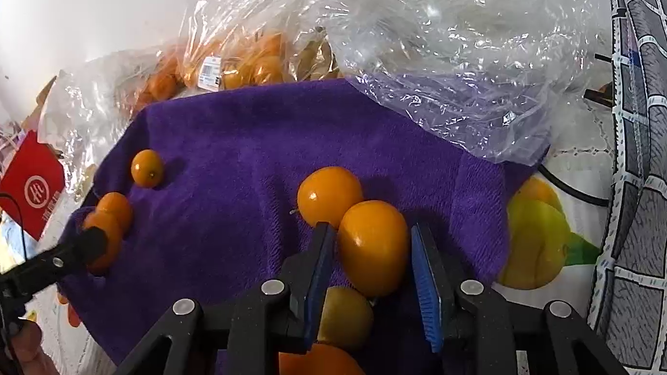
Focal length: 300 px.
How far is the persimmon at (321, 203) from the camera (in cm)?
15.0
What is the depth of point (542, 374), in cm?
5.0
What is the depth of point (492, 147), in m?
0.123
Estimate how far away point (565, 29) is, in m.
0.121
